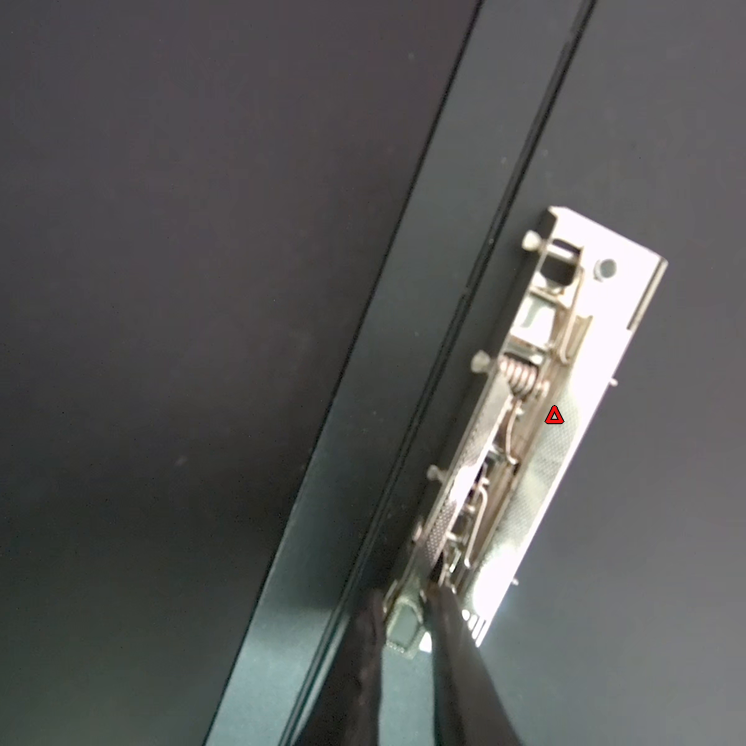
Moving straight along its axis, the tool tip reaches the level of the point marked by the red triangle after 1.3 centimeters.
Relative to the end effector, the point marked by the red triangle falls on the right.
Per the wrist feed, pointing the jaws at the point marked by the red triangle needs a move up.
